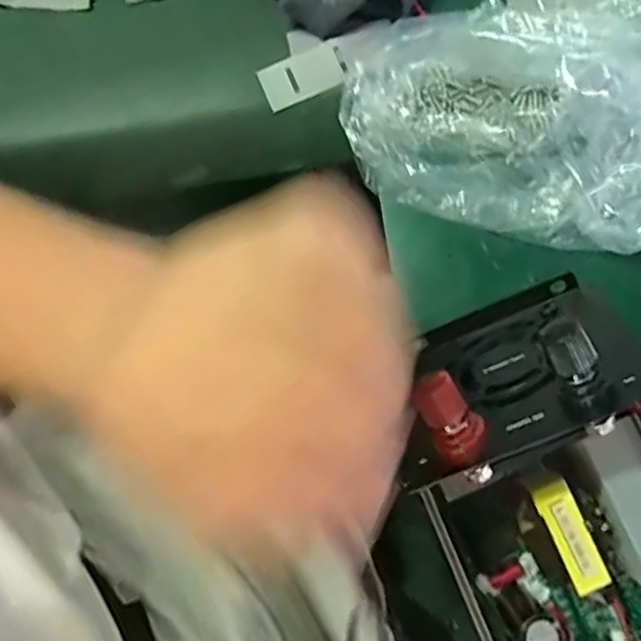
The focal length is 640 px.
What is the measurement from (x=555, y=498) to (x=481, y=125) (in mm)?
196

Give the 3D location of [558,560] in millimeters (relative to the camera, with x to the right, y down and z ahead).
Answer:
(100, 98, 268)

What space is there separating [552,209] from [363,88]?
0.399 ft

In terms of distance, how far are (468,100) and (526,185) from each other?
0.193 feet

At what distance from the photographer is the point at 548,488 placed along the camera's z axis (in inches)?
10.56

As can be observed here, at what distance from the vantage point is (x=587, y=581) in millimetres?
261

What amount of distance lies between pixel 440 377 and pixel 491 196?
0.493 ft

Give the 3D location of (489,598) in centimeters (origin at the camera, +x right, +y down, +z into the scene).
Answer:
(8.1, 12.8, 30.8)

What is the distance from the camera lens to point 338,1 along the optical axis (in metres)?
0.328

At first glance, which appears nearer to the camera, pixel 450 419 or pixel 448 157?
pixel 450 419

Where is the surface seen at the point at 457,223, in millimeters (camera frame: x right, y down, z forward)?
(76, -54, 341)

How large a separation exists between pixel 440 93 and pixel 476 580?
0.251 metres

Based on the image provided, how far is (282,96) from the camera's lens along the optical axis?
35.1 centimetres

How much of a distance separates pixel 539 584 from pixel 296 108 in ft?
0.893

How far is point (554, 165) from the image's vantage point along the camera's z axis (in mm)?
332

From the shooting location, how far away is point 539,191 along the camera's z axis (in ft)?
1.093

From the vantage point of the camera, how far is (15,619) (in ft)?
0.796

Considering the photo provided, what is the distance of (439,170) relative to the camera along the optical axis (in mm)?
337

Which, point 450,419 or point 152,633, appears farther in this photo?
point 152,633

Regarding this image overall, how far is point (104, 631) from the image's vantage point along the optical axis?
0.899 ft
